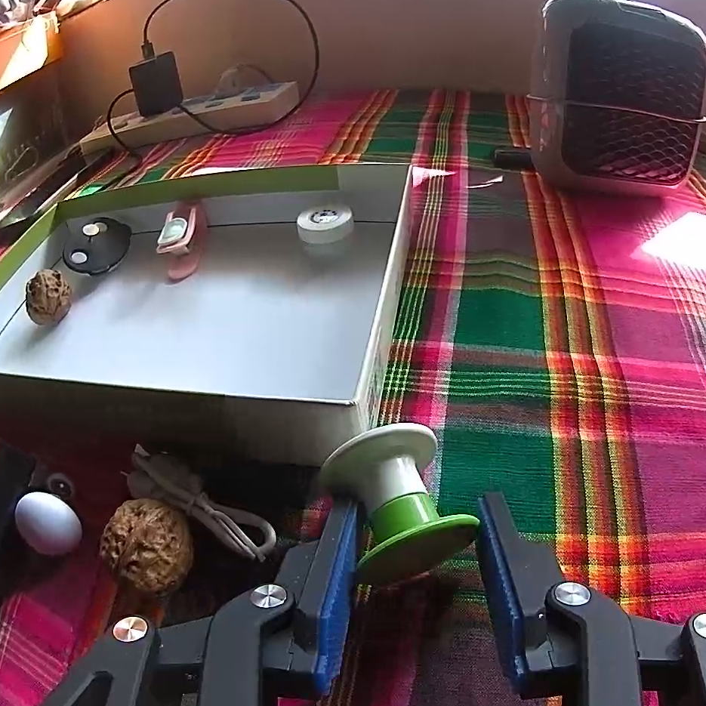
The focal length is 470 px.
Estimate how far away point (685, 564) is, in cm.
12.2
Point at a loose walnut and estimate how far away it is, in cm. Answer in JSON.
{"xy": [146, 544], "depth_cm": 10.7}
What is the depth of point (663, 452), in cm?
14.8
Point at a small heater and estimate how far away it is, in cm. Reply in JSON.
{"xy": [621, 103], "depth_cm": 21.3}
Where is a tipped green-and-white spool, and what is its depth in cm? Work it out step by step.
Position in the image: (396, 488)
Opposite edges: (368, 431), (426, 572)
Span in pixels = sqrt((426 - 368)^2 + (572 - 431)^2) = 152 px
True span ≈ 3.9 cm
Distance = focal length * true span / span in pixels = 470 * 3.9 / 152 = 12.1 cm
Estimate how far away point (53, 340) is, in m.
0.189
